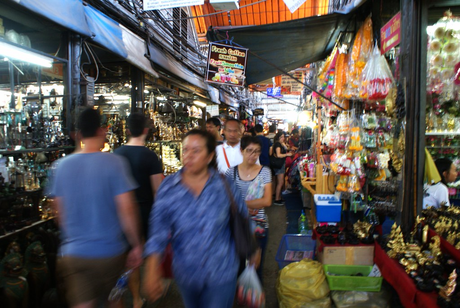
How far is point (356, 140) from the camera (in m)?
4.066
